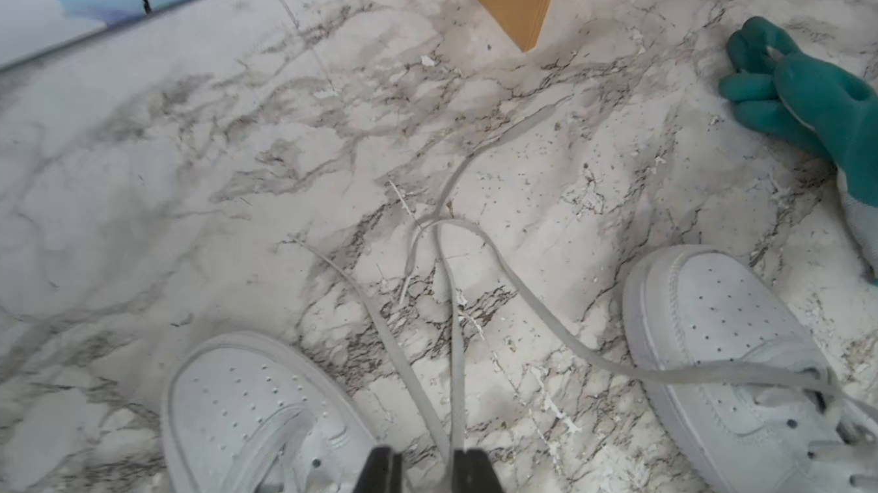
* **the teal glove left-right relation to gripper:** right
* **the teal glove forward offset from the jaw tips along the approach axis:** 10.0 inches
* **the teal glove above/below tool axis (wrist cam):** up: 0.7 inches
